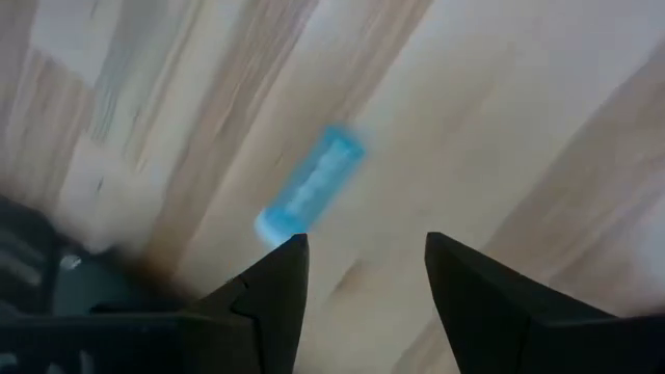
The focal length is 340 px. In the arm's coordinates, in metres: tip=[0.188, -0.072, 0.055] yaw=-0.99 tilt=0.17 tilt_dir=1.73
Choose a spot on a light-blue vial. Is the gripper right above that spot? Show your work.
Light-blue vial: at (313, 192)
Where the gripper would land: (375, 191)
Gap right in the picture ~ -0.032 m
Gap up in the picture ~ -0.002 m
Picture right, in the arm's axes = (cos(yaw), sin(yaw)) = (cos(-0.99), sin(-0.99)) = (0.549, -0.836)
Picture up, in the arm's axes = (-sin(yaw), cos(yaw)) = (0.836, 0.549)
Move = gap right * picture right + gap up * picture up = -0.032 * (0.549, -0.836) + (-0.002) * (0.836, 0.549) = (-0.019, 0.026) m
Target = tip + move = (0.188, -0.072) + (-0.019, 0.026) = (0.169, -0.046) m
Distance to move = sqrt((-0.019)**2 + 0.026**2) = 0.032 m
Lined up (within 0.02 m)? 0.032 >= 0.02, so no
